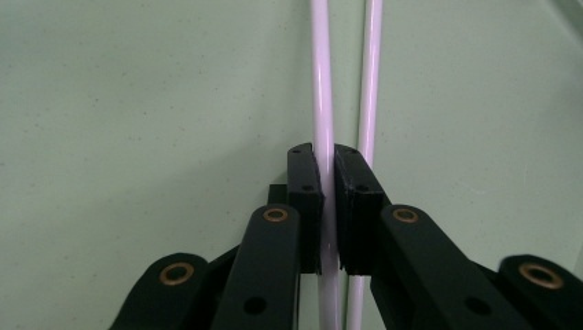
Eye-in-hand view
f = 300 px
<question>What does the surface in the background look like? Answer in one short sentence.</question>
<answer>It is a plain, pale grey-green surface with a few small specks.</answer>
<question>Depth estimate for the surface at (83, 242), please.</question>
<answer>Around 8.8 cm</answer>
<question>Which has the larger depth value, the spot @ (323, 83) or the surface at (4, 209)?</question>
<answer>The spot @ (323, 83)</answer>
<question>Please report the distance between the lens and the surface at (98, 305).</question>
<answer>Around 8.6 cm</answer>
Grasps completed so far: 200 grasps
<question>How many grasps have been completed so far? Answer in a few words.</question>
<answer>200 grasps</answer>
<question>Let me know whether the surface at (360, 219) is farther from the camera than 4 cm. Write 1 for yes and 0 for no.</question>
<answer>1</answer>
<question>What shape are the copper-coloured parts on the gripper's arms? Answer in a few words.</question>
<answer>Round rings</answer>
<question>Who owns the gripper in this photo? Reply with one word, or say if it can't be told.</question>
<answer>Unknown</answer>
